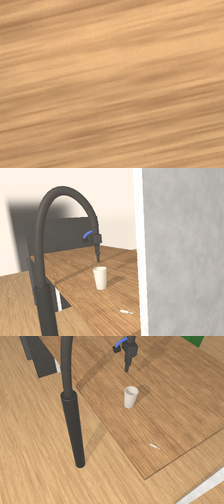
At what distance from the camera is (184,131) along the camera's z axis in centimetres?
24.4

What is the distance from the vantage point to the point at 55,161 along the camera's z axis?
251 mm

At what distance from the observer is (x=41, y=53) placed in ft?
0.780

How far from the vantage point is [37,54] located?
238 millimetres

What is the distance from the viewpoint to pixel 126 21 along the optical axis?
0.762ft
